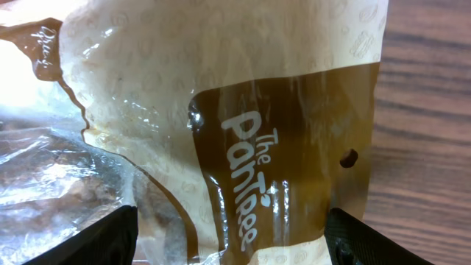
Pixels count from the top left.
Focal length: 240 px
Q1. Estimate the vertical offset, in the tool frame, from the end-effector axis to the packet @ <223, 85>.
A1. Up 2.0 in

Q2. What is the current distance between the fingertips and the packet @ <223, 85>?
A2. Around 2.1 in

